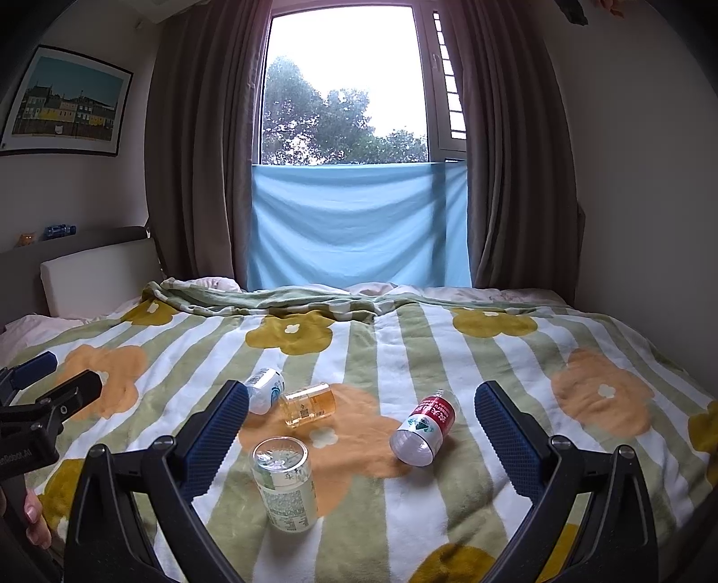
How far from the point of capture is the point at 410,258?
51.20 inches

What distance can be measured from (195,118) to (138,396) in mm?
1216

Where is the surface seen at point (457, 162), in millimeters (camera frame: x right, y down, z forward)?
(476, -694, 1141)

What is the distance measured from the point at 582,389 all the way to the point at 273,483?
56.8 cm

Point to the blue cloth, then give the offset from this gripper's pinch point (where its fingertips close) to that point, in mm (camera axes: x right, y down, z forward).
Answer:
(355, 224), offset (-18, -417, 1128)

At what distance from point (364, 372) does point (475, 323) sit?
328 mm

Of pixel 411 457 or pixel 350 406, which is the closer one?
pixel 411 457

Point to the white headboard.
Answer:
(97, 278)

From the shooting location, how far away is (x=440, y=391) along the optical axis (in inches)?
16.12

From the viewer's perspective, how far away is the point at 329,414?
0.435 metres

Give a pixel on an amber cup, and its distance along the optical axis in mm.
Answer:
[310,406], 407 mm

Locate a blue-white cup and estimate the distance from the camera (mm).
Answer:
(265, 389), 438 mm

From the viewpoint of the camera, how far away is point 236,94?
88.1 centimetres

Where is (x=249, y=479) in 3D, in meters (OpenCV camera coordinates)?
(-0.146, 0.232, 0.294)

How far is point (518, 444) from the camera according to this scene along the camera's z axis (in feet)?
0.238

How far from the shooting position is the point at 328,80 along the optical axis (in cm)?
106.1

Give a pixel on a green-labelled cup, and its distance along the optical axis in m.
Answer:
(285, 485), 0.213 m

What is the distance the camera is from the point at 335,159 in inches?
47.52

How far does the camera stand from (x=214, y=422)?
82 millimetres

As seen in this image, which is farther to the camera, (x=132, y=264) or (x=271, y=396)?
(x=132, y=264)

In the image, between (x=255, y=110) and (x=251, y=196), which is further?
(x=251, y=196)

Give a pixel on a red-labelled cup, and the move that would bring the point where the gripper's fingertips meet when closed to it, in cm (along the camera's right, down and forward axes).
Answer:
[424,426], offset (8.4, 12.0, 19.7)

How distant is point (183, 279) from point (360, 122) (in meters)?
1.158
